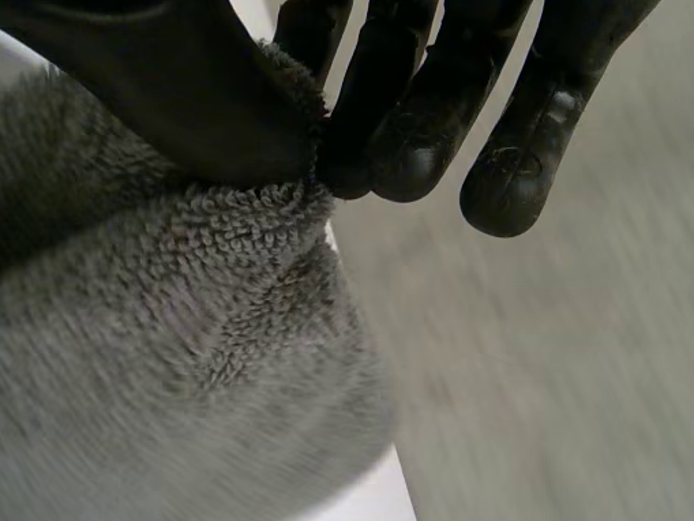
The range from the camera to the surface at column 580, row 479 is 58.6cm.
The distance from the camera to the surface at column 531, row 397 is 61.1cm.
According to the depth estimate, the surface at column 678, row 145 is 58.7cm from the camera.
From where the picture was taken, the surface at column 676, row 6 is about 60.1cm away.
